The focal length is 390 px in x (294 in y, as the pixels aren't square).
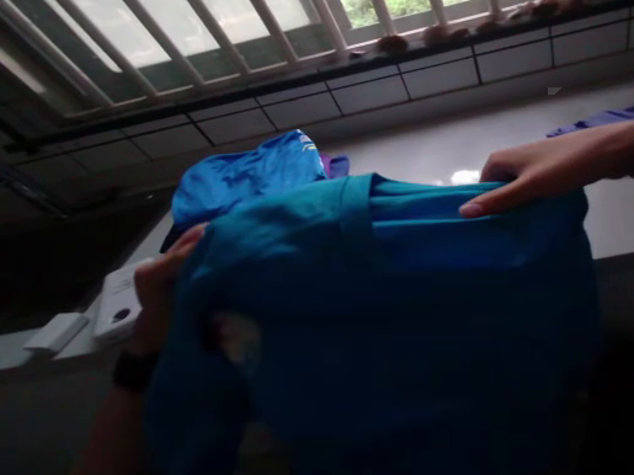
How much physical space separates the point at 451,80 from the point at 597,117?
0.979ft

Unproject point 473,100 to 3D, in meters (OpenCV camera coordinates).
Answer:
(0.312, -0.364, 0.700)

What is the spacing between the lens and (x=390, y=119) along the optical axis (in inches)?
29.75

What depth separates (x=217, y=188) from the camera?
0.575 m

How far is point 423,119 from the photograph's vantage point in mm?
741

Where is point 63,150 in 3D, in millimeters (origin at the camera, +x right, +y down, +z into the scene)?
(-519, -249, 926)

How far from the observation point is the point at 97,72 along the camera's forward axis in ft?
2.576

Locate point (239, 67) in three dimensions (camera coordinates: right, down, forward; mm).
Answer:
(-155, -433, 735)

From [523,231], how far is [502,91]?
25.17 inches

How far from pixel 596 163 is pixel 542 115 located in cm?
57.5

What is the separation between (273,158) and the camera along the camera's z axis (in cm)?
59.8

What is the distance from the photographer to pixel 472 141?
25.39 inches

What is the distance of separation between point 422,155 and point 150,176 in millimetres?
650

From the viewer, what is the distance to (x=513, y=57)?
61.3 centimetres

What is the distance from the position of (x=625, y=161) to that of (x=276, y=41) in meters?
0.696

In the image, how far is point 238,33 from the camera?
71.6cm

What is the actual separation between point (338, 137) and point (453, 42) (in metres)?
0.331

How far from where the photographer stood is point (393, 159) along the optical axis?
672 millimetres
